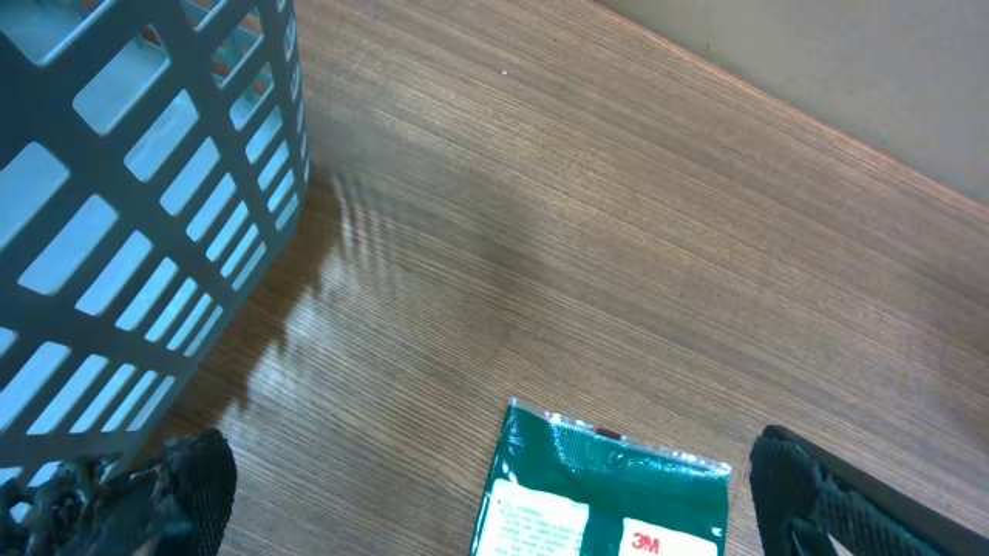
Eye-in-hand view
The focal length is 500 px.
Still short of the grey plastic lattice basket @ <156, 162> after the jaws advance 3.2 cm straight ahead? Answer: Yes.
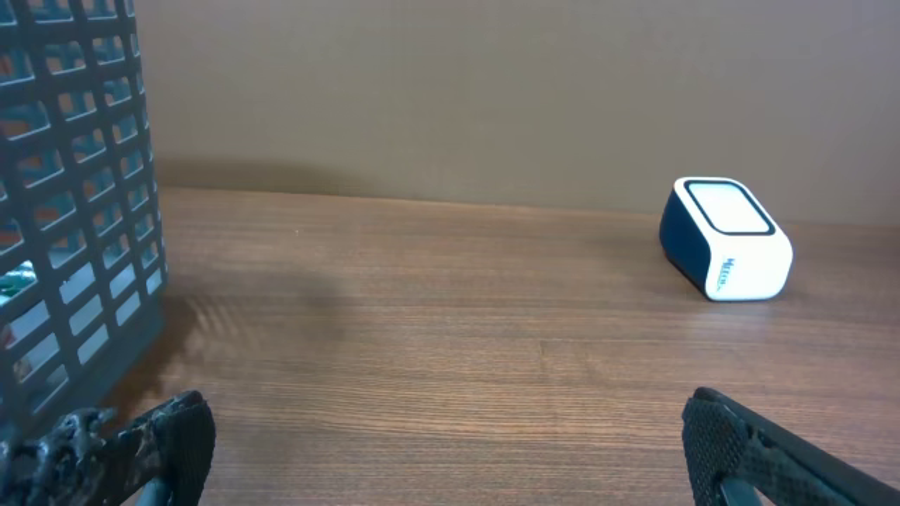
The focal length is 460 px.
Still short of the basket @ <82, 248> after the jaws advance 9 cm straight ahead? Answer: Yes.
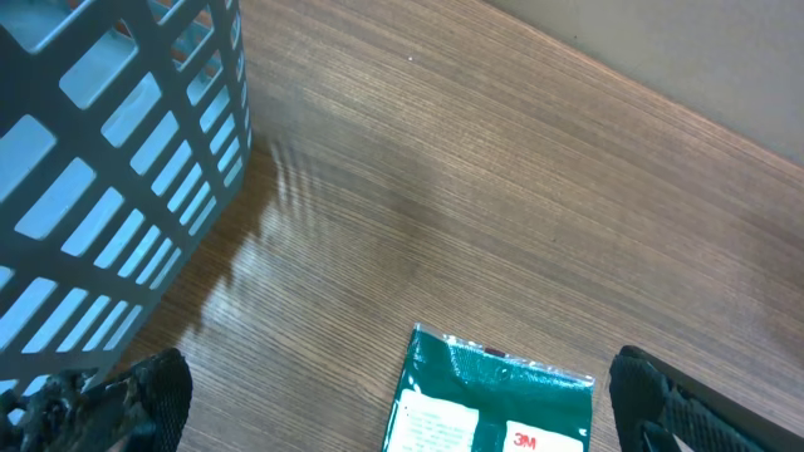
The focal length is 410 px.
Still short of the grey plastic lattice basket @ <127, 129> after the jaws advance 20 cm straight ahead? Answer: No.
